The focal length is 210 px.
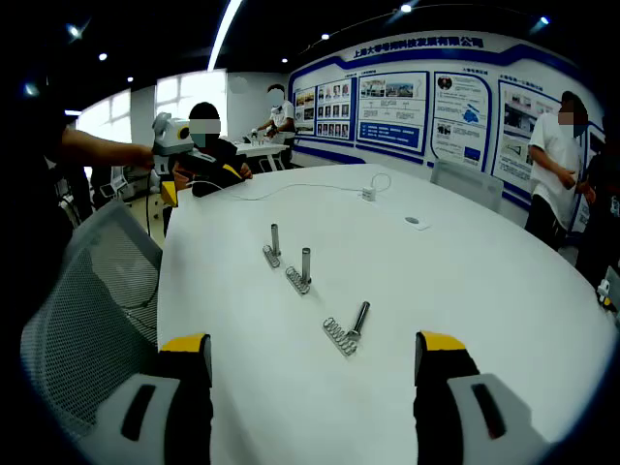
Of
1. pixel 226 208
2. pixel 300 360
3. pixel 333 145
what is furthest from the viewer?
pixel 333 145

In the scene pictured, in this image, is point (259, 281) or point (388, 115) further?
point (388, 115)

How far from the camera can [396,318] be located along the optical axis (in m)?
0.24

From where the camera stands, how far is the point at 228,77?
125.34 inches

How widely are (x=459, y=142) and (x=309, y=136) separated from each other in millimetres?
3055

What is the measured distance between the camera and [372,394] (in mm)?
155

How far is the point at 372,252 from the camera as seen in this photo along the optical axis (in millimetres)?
375

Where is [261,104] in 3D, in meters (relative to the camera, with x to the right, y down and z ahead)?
(-1.221, -3.153, 3.890)

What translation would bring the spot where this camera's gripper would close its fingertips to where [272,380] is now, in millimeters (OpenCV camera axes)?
(-46, 82, 44)

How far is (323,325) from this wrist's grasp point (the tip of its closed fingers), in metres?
0.12

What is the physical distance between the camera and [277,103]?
240.6 centimetres

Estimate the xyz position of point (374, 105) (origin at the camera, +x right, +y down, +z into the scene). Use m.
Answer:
(0.834, -1.842, 2.271)

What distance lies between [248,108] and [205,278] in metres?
4.83

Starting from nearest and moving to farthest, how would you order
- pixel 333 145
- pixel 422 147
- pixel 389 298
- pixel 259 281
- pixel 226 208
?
pixel 389 298
pixel 259 281
pixel 226 208
pixel 422 147
pixel 333 145

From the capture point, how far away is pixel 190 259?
1.109 feet

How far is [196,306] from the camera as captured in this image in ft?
0.80

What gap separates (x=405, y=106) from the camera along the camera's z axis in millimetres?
1890

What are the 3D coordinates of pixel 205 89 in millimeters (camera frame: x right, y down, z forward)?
(-2352, -3277, 3097)

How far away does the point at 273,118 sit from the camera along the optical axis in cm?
254.6

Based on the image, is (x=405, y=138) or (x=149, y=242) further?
(x=405, y=138)

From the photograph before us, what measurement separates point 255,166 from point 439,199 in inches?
91.94

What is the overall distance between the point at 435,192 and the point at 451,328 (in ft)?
2.50

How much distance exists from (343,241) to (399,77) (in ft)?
8.58

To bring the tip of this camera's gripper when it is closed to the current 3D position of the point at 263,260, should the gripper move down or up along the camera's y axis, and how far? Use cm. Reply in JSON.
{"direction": "up", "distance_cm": 2.6}

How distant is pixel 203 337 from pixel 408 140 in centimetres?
262.5

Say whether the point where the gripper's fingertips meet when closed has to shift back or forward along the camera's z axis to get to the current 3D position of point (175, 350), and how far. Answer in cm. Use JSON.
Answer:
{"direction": "back", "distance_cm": 4.7}

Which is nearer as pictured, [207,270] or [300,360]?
[300,360]
